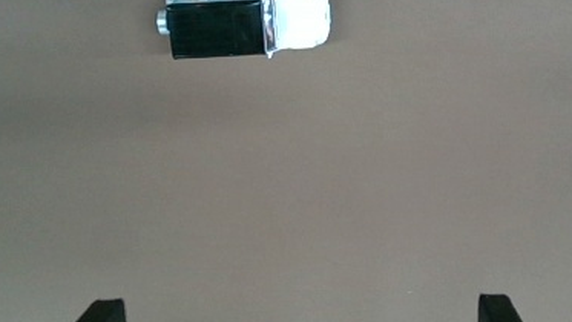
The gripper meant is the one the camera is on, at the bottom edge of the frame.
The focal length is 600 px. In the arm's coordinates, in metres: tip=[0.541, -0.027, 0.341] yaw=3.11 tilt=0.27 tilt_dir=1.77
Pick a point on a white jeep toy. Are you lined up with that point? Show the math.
White jeep toy: pixel (249, 20)
Spot straight below the gripper: (303, 20)
Error right in the picture: about -0.040 m
Error up in the picture: about 0.006 m
Picture right, in the arm's axes = (cos(yaw), sin(yaw)) = (cos(3.11), sin(3.11)) = (-1.000, 0.032)
Picture up, in the arm's axes = (-sin(yaw), cos(yaw)) = (-0.032, -1.000)
Move = error right * picture right + error up * picture up = -0.040 * (-1.000, 0.032) + 0.006 * (-0.032, -1.000) = (0.040, -0.007) m
Target = tip + move = (0.541, -0.027) + (0.040, -0.007) = (0.581, -0.034) m
Length of the move = sqrt(0.040^2 + (-0.007)^2) = 0.041 m
Lined up (within 0.02 m)? 0.041 >= 0.02, so no
